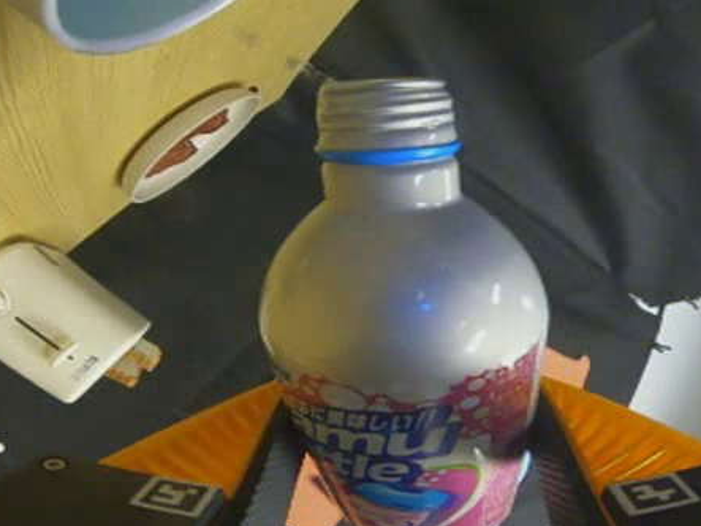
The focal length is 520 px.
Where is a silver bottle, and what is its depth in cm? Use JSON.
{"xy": [404, 306], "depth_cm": 9.4}
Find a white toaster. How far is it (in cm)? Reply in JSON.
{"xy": [48, 320], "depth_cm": 38.7}
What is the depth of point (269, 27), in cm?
51.5
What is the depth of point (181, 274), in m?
0.761
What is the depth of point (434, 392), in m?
0.095
